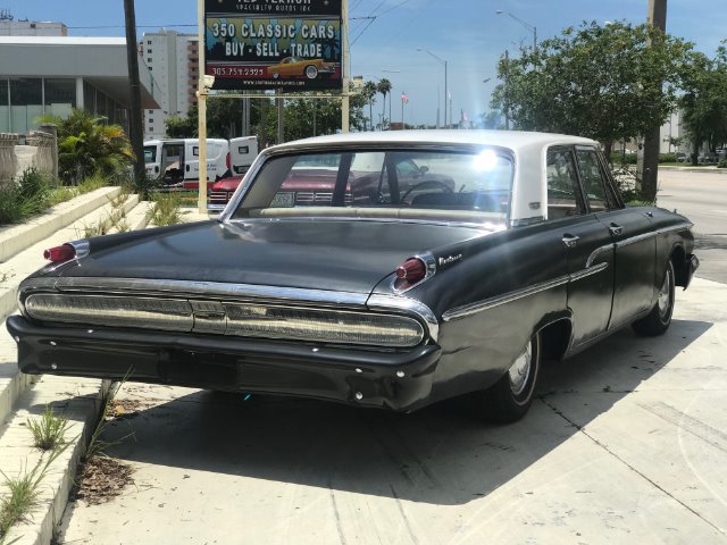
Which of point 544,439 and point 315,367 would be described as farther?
point 544,439

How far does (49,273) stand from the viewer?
14.8 feet

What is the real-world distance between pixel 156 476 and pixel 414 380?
135cm

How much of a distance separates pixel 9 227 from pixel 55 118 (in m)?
13.2

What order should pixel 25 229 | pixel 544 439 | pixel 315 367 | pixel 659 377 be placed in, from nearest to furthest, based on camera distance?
pixel 315 367 < pixel 544 439 < pixel 659 377 < pixel 25 229

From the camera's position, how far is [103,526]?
374 cm

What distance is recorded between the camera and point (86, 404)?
4762mm

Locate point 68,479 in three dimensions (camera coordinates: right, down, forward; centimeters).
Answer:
(-126, 88, 397)

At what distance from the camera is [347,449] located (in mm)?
4730

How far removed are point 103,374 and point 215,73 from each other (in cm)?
1404

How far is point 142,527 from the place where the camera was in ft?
12.3

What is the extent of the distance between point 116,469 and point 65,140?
17.4 metres

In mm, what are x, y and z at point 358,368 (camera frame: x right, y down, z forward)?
(-21, 396, 3836)

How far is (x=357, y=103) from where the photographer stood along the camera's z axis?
7038 cm

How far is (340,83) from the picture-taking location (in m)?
18.0

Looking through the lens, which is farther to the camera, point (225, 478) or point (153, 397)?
point (153, 397)

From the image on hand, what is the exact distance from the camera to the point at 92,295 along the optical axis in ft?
14.3

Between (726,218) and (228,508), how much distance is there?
1859cm

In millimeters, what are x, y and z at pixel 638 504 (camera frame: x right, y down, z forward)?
(1196, 1009, 4039)

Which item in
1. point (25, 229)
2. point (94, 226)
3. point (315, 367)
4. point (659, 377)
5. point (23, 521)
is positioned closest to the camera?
point (23, 521)

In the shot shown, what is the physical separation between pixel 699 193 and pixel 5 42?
2427 cm

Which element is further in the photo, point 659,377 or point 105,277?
point 659,377

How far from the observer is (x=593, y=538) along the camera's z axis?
3.69 meters
